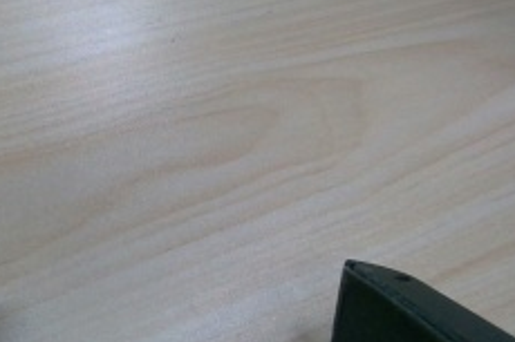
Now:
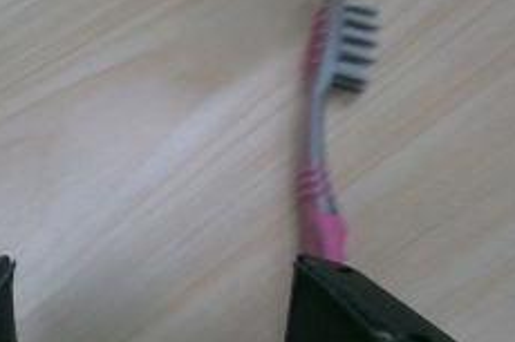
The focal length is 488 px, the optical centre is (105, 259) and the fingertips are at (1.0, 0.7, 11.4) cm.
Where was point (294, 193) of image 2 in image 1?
out of view
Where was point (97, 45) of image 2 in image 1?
[406, 28]
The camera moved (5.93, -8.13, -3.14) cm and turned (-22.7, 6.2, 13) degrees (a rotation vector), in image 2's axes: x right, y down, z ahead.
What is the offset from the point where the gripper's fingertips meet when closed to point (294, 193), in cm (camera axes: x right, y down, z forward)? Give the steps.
In image 1: out of view, so can't triangulate
Depth by eye ~ 14.7 cm
Right of the camera = (x - centre x) * depth / focal length = (294 - 105) * 14.7 / 488 = 5.7 cm
Down from the camera = (y - centre y) * depth / focal length = (193 - 259) * 14.7 / 488 = -2.0 cm
Offset = (right, down, depth) - fingertips = (5.7, -2.0, 14.7) - (1.0, 0.7, 11.4) = (4.7, -2.7, 3.3) cm
If I closed now, would that point be between the fingertips? no
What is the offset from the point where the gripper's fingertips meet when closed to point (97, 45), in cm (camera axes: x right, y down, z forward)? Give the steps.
In image 1: (406, 28)
Lens distortion: small
Without the rotation = (406, 28) rotated by (22.7, -6.2, -13) degrees = (331, -340)
Disparity in y = -340 - 45 = -385 px
Pixels from centre = -340 - 259 = -599 px
Depth = (focal length * move down - pixels from centre * move ahead) / disparity = (488 * (-8.13) - (-599) * (-3.14)) / (-385) = (-3967.44 - 1880.86) / (-385) = -5848.3 / (-385) = 15.2 cm
Right of the camera = (x - centre x) * depth / focal length = (97 - 105) * 15.2 / 488 = -0.2 cm
Down from the camera = (y - centre y) * depth / focal length = (45 - 259) * 15.2 / 488 = -6.7 cm
Offset = (right, down, depth) - fingertips = (-0.2, -6.7, 15.2) - (1.0, 0.7, 11.4) = (-1.2, -7.4, 3.8) cm
If I closed now, would that point be between the fingertips? no
